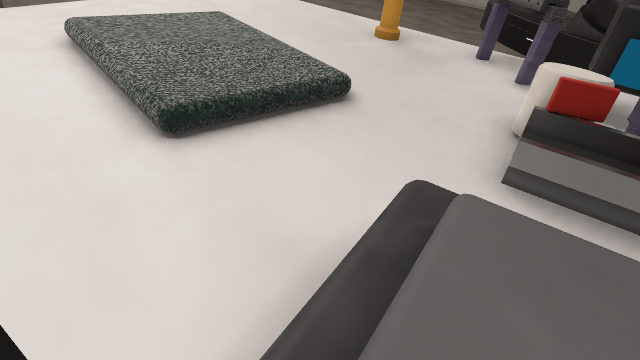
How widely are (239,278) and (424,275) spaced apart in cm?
13.3

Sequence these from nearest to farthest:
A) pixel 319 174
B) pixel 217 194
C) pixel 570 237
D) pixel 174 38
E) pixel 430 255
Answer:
pixel 430 255, pixel 570 237, pixel 217 194, pixel 319 174, pixel 174 38

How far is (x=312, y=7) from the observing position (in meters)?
0.95

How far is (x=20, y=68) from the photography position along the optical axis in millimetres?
461

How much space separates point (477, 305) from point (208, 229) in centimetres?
19.2

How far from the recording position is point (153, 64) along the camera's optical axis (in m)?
0.44

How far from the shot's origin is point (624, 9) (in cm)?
47.1

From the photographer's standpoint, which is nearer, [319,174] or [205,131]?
[319,174]

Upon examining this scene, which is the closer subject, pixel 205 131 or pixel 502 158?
pixel 205 131

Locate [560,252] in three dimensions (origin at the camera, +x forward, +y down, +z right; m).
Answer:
(0.173, 0.031, 0.104)

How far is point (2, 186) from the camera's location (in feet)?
0.95

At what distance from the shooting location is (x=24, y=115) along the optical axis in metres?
0.38

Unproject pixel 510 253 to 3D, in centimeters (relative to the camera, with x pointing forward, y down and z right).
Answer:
(16.8, 3.1, 8.0)

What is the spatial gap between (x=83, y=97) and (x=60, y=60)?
0.12m

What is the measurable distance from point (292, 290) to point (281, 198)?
0.09 m

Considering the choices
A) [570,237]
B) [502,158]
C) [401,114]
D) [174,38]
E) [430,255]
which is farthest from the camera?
[174,38]

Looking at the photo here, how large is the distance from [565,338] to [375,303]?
6.9cm

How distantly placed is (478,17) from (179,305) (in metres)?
6.42

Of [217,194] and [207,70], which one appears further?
[207,70]

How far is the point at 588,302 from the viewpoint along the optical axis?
0.15 metres

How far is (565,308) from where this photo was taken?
0.481ft

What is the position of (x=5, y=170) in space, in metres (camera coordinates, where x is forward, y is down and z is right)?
(0.305, -0.007, -0.241)

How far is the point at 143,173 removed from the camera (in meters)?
0.32
